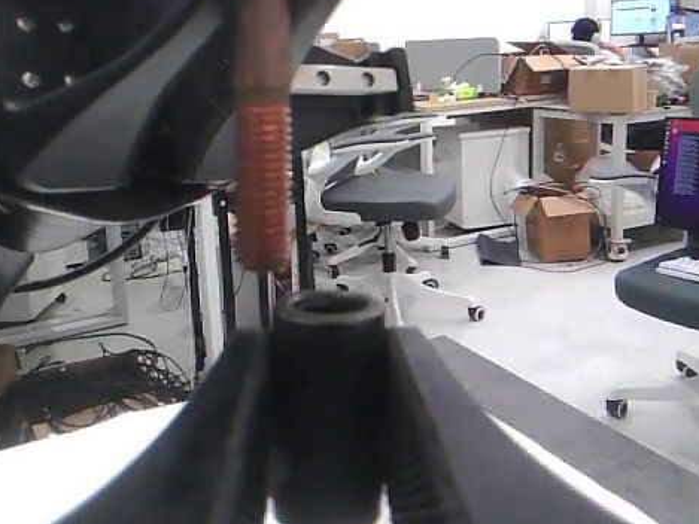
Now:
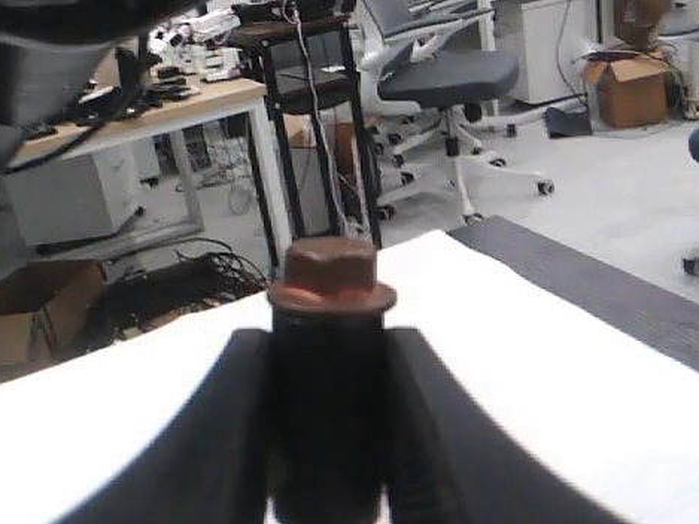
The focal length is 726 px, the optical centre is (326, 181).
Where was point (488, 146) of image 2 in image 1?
[421, 266]
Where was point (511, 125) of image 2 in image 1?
[445, 247]
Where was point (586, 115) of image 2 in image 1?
[515, 245]
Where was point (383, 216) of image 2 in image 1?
hidden
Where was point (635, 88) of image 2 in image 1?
[562, 224]
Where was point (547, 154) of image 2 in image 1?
[478, 279]
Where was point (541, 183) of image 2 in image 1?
[472, 308]
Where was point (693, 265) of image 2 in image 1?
[616, 407]
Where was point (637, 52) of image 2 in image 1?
[565, 191]
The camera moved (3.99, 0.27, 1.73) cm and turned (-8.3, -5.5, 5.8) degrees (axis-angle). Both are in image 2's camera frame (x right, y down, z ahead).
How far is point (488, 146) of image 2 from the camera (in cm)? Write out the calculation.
In image 1: (421, 266)
Lens distortion: small
Corrected for the turn = (421, 266) rotated by (8.3, 5.5, -5.8) degrees = (495, 147)
Shift in x = 495 - 488 = 7 px, too small to triangulate
Estimated depth: about 340.3 cm
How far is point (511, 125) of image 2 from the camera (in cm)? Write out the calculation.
In image 1: (445, 247)
Lens distortion: small
Corrected for the turn = (445, 247) rotated by (8.3, 5.5, -5.8) degrees = (519, 126)
Shift in x = 519 - 511 = 8 px, too small to triangulate
Estimated depth: about 356.8 cm
